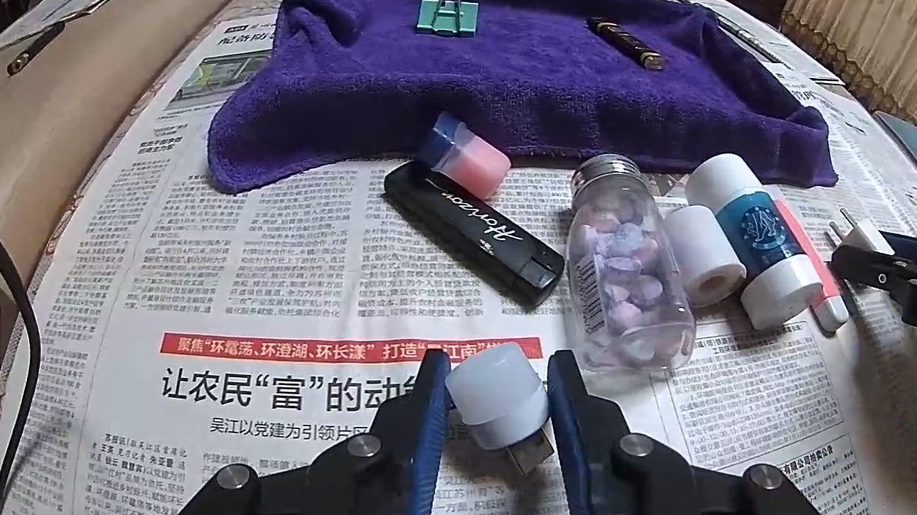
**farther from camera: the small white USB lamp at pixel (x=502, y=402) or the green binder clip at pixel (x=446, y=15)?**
The green binder clip is farther.

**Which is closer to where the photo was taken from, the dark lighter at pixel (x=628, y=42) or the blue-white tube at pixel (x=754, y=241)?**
That's the blue-white tube.

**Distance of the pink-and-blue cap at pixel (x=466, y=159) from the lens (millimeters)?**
Maybe 162 mm.

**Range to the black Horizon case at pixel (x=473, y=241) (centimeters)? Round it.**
Roughly 16 cm.

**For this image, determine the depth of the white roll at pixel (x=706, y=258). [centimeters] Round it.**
The camera is 15 cm from the white roll at pixel (x=706, y=258).

